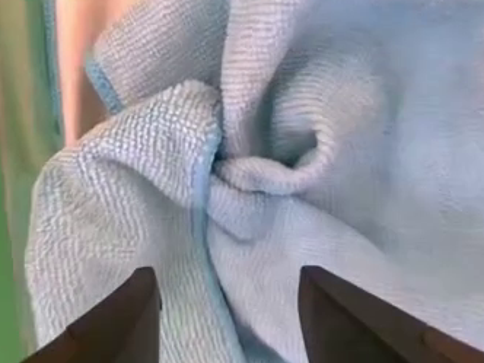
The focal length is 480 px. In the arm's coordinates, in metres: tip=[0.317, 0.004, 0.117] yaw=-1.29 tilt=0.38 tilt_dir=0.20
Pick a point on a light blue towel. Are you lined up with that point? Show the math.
Light blue towel: pixel (372, 174)
Spot straight below the gripper: (207, 273)
Offset right in the picture ≈ 0.056 m
Offset up in the picture ≈ 0.034 m
Picture right, in the arm's axes = (cos(yaw), sin(yaw)) = (cos(-1.29), sin(-1.29)) = (0.277, -0.961)
Picture up, in the arm's axes = (-sin(yaw), cos(yaw)) = (0.961, 0.277)
Move = offset right · picture right + offset up · picture up = 0.056 · (0.277, -0.961) + 0.034 · (0.961, 0.277) = (0.048, -0.044) m
New position = tip + move = (0.317, 0.004) + (0.048, -0.044) = (0.365, -0.040) m
Distance to move = √(0.048² + (-0.044)²) = 0.065 m
Lined up (within 0.02 m)? 0.065 ≥ 0.02, so no
